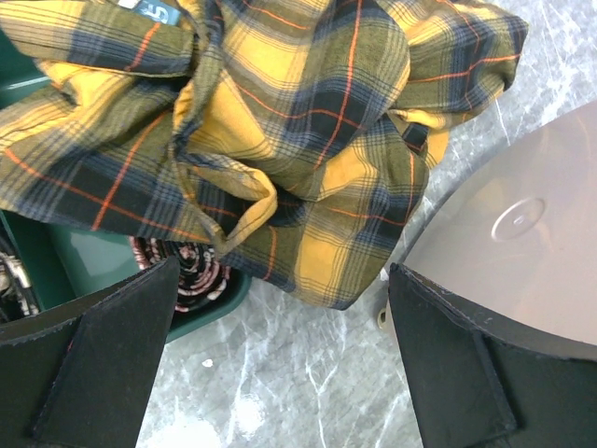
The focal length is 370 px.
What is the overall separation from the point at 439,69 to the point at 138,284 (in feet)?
0.933

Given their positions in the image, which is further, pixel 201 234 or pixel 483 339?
pixel 201 234

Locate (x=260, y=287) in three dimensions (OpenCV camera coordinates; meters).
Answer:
(-0.032, 0.053, 0.318)

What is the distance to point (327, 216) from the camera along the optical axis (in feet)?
0.952

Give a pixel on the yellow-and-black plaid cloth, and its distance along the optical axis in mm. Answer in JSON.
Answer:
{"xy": [281, 112], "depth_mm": 232}

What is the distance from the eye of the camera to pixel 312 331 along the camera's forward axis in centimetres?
32.5

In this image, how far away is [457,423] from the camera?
3.38 inches

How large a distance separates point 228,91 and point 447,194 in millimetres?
272

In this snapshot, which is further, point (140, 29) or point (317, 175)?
point (317, 175)

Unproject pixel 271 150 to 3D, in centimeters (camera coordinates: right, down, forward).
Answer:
(-1.5, -4.4, 21.1)

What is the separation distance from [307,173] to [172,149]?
86mm

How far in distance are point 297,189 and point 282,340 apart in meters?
0.140

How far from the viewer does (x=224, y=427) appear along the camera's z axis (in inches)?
11.65

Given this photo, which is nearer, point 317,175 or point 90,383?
point 90,383

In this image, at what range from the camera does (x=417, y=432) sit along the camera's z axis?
338 millimetres

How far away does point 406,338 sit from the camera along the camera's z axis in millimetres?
125

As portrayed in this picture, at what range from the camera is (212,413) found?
0.295 m

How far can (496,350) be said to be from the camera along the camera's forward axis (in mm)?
69
